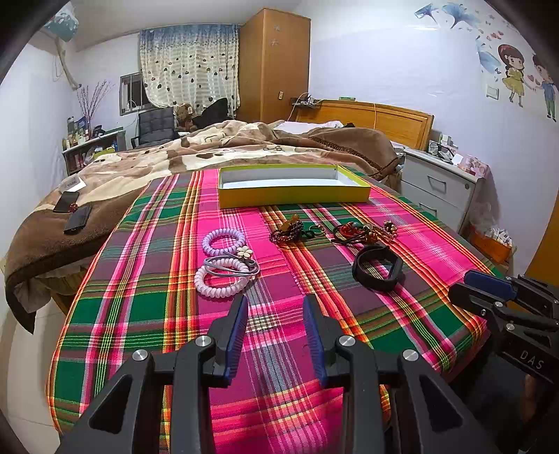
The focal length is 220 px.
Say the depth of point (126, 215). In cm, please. 31.3 cm, roughly.
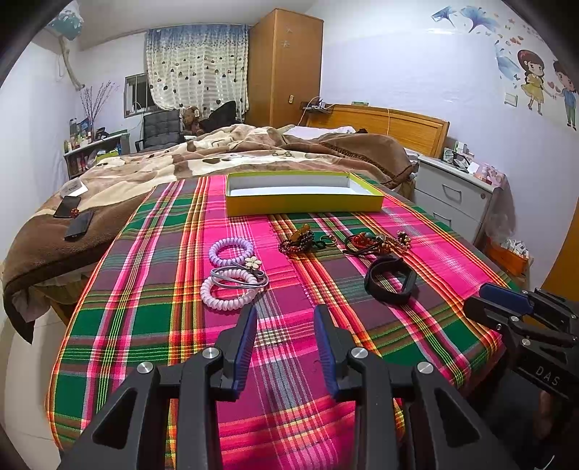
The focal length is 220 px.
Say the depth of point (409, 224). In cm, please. 36.0 cm, roughly.
